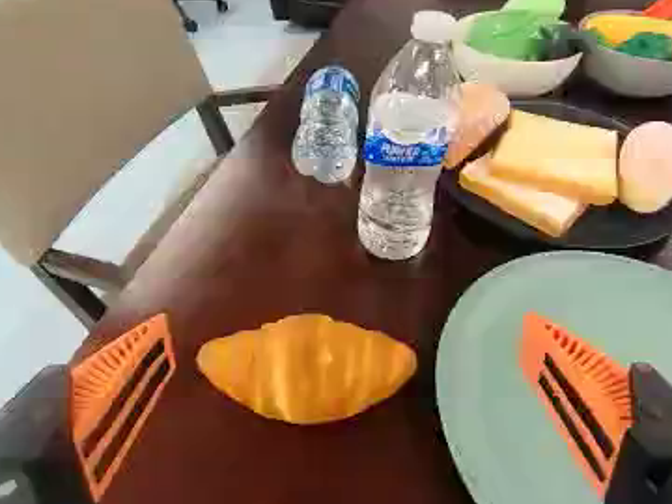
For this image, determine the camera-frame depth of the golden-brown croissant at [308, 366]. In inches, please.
I'd say 10.7 in.

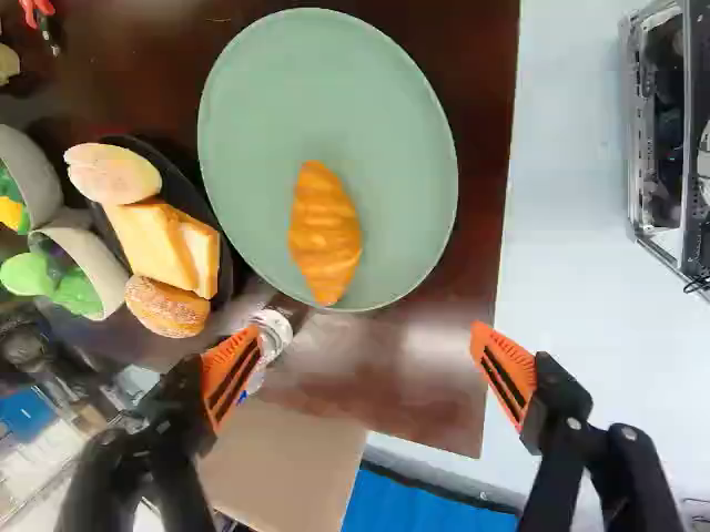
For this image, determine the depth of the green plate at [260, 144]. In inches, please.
I'd say 9.7 in.

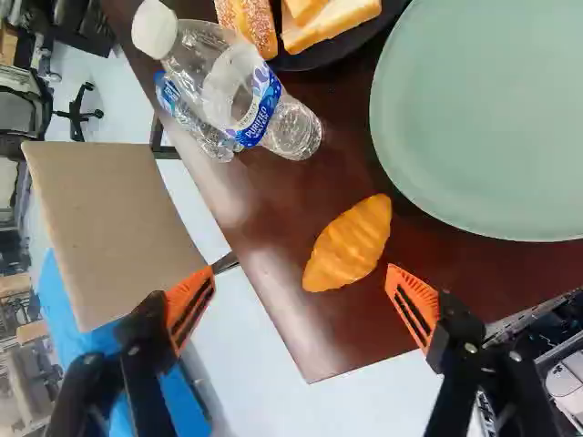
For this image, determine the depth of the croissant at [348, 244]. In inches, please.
I'd say 8.7 in.

